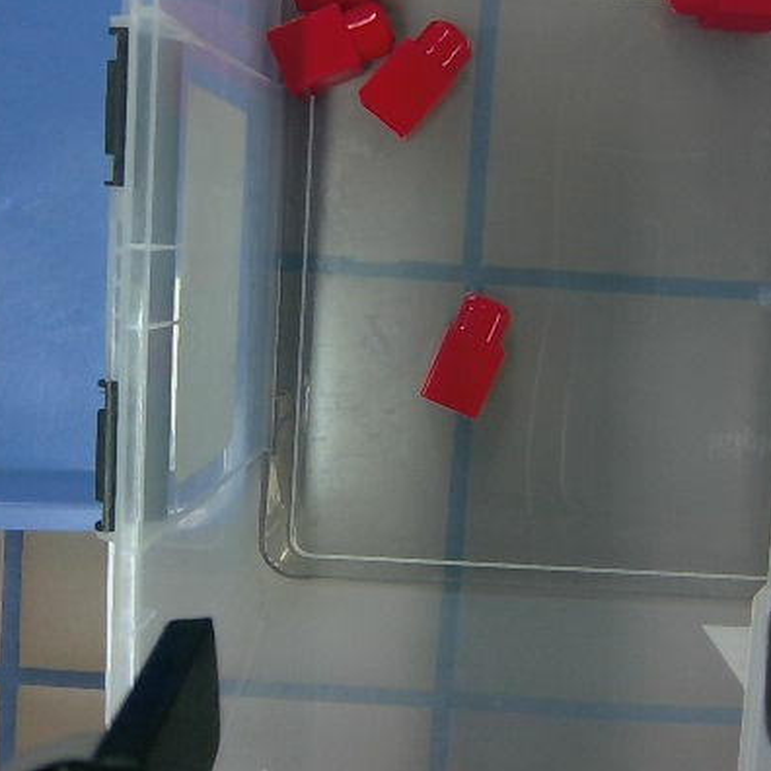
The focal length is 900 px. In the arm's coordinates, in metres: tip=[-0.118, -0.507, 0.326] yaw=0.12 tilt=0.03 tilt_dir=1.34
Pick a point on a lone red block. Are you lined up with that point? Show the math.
Lone red block: at (470, 357)
Going straight down, the gripper lands at: (436, 380)
Offset right in the picture ≈ 0.016 m
Offset up in the picture ≈ 0.011 m
Picture right, in the arm's axes = (cos(yaw), sin(yaw)) = (cos(0.12), sin(0.12)) = (0.993, 0.120)
Picture up, in the arm's axes = (-sin(yaw), cos(yaw)) = (-0.120, 0.993)
Move = offset right × picture right + offset up × picture up = 0.016 × (0.993, 0.120) + 0.011 × (-0.120, 0.993) = (0.015, 0.013) m
Target = tip + move = (-0.118, -0.507) + (0.015, 0.013) = (-0.103, -0.494) m
Length of the move = √(0.015² + 0.013²) = 0.01985 m
Lined up (within 0.02 m)? 0.01985 < 0.02, so yes
